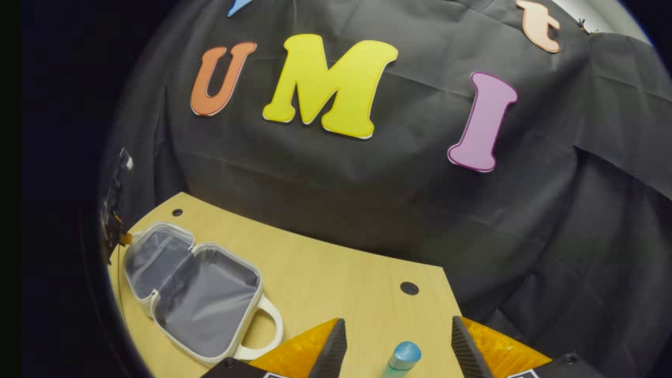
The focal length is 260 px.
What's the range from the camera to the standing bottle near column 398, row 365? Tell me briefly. Estimated at 10.4 inches.
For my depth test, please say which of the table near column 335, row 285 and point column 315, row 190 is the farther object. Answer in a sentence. I think point column 315, row 190.
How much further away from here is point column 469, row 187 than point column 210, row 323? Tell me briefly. About 12.4 inches further away.
